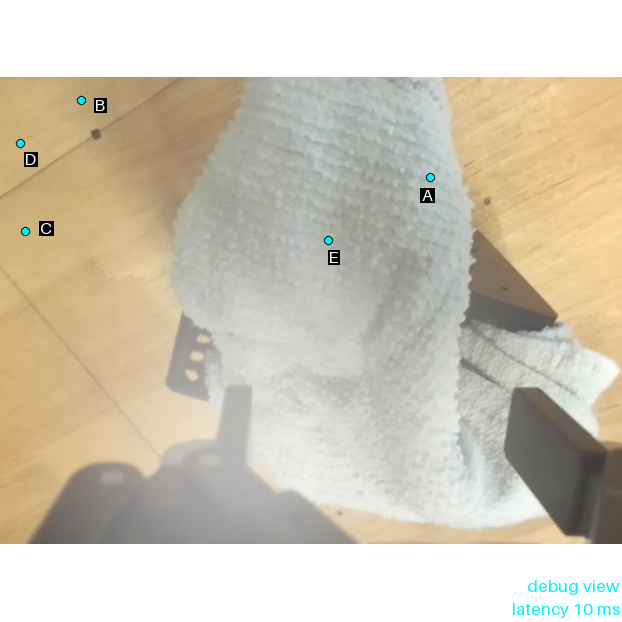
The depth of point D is 33cm.
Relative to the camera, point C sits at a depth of 35cm.
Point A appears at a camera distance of 17cm.
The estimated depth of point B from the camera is 32cm.
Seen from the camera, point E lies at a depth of 17cm.
